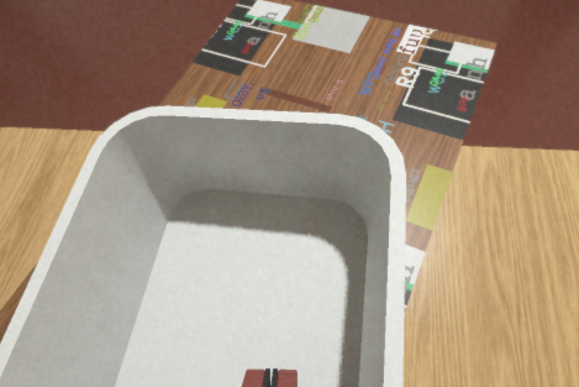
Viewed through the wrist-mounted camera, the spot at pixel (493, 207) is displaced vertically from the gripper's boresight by 3 inches up.
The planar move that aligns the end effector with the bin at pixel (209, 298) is 2 inches left and 1 inch up.
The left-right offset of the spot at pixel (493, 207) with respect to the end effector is 6 inches right.
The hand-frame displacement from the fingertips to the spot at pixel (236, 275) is 1 inch left, 1 inch up and 3 inches forward.
